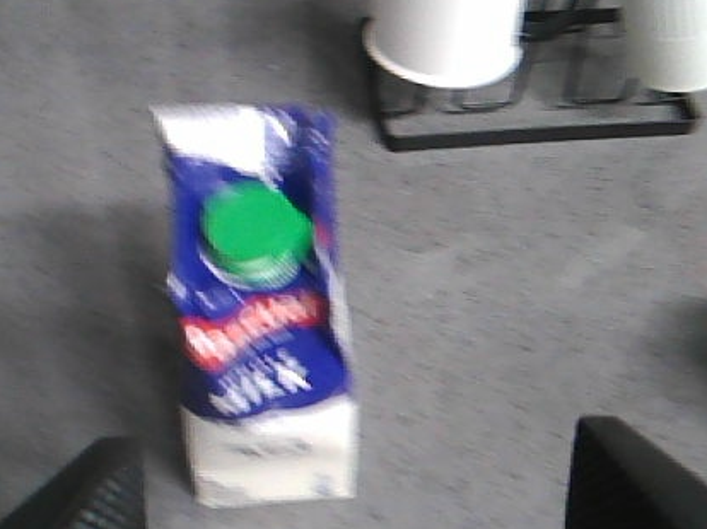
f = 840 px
Determine which object is narrower in real life: the green round cap near <257, 236> or the milk carton near <268, 410>.
the green round cap
To get the cup over to the milk carton near <268, 410>, would it have to move closer to the camera or farther from the camera?
closer
Could you check if the cup is to the left or right of the green round cap near <257, 236> in this image?
right
Looking from the milk carton near <268, 410> in the image, is the green round cap near <257, 236> up or down?
up
So to get the cup to the green round cap near <257, 236>, are we moving it closer to the camera or farther from the camera?
closer
